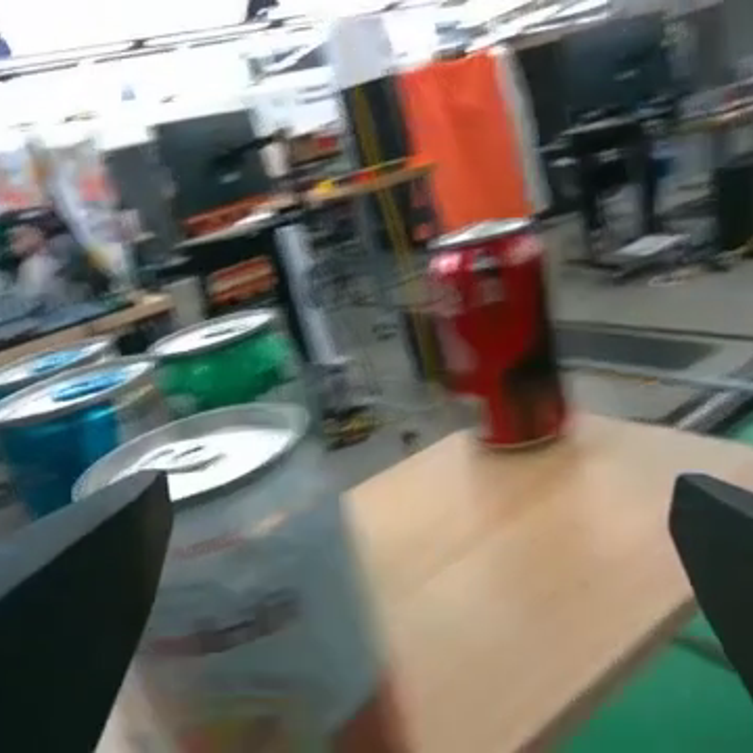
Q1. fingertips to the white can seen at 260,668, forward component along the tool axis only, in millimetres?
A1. 27 mm

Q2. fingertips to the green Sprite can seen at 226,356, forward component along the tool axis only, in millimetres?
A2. 167 mm

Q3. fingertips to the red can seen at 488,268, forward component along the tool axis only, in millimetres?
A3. 252 mm

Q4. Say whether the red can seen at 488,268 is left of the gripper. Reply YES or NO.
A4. NO

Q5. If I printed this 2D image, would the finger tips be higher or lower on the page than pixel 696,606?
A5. higher

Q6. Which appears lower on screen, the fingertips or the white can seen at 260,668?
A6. the white can seen at 260,668

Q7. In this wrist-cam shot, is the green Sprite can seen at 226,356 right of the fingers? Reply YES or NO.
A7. NO

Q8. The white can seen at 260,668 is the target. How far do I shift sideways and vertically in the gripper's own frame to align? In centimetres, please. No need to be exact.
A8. 3 cm to the left and 6 cm down

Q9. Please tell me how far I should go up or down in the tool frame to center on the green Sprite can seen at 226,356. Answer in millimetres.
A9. 29 mm down

